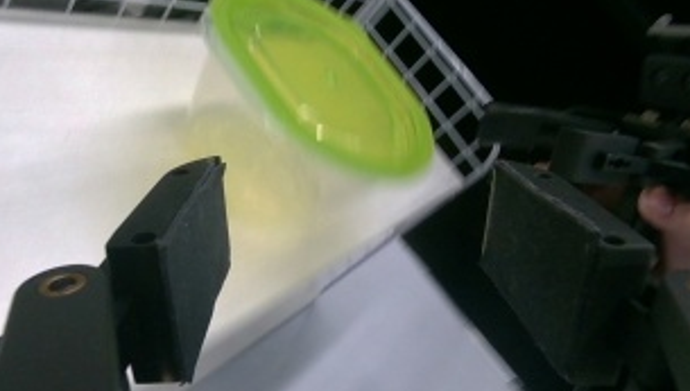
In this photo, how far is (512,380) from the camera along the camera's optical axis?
25.12 inches

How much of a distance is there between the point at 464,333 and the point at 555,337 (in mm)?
580

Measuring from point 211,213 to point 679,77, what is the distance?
300mm

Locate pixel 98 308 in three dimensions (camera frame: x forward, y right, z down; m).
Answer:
(0.065, -0.034, 0.016)

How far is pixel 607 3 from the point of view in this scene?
0.895 metres

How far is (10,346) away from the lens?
0.058m

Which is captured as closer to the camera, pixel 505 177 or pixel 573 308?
pixel 573 308

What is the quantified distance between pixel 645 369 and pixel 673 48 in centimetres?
30.4

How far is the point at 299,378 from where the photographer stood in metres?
0.422

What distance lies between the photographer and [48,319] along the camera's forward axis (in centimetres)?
6.3

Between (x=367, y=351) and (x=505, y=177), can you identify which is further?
(x=367, y=351)

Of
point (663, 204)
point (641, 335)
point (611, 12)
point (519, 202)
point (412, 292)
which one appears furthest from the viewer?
point (611, 12)

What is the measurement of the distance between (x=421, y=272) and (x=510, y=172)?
562mm

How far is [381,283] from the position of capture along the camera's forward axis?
0.577m

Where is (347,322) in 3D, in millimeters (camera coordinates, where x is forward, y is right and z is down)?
(502, 2, 130)

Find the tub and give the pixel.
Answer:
(322,77)

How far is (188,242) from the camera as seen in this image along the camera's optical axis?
0.086 metres

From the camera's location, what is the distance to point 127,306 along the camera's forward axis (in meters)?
0.076
